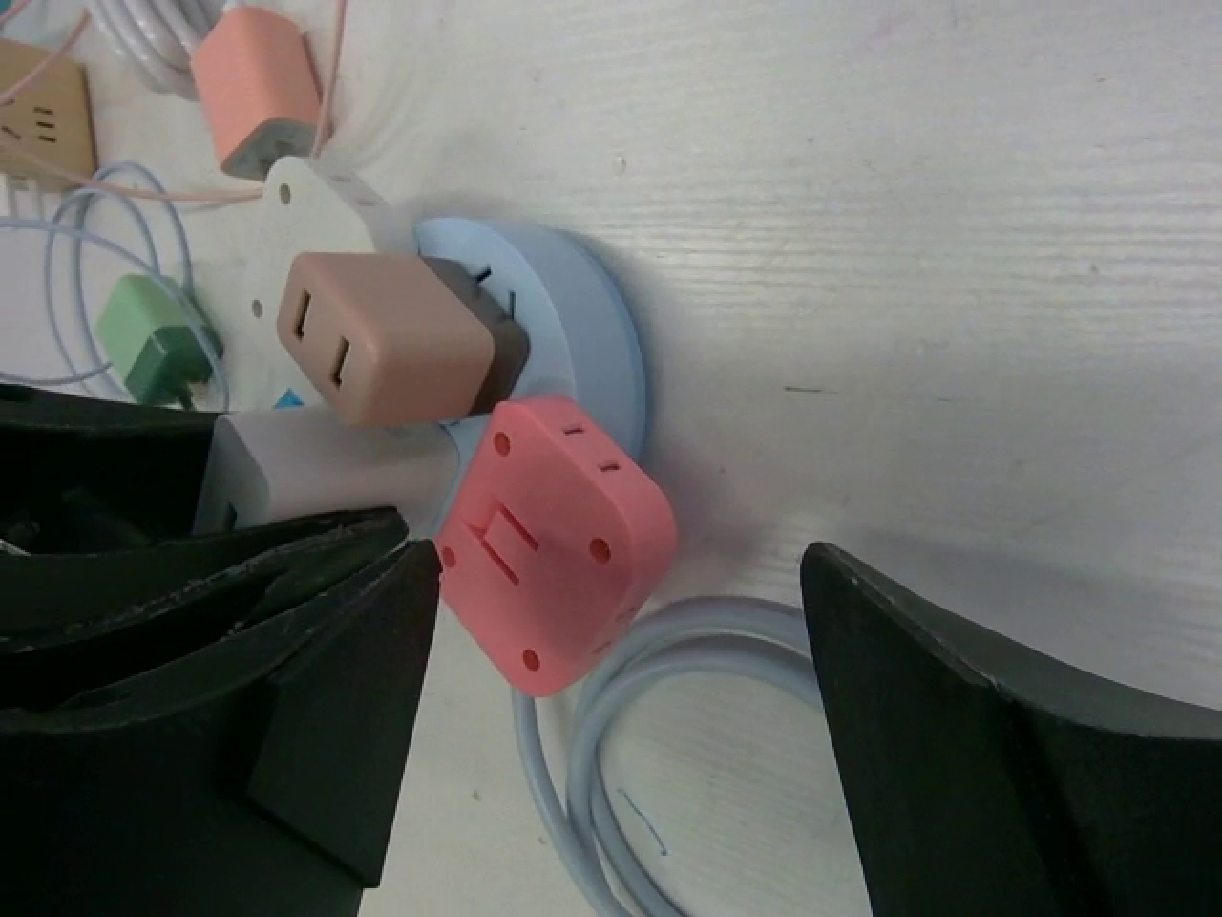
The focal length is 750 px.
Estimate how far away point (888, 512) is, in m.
0.18
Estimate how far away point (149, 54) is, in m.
0.28
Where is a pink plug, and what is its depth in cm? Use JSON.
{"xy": [558, 543], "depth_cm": 17.1}
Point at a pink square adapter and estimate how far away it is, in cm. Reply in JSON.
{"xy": [252, 71], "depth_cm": 25.4}
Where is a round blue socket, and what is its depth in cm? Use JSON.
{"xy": [541, 276], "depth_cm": 18.6}
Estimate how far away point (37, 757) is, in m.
0.05
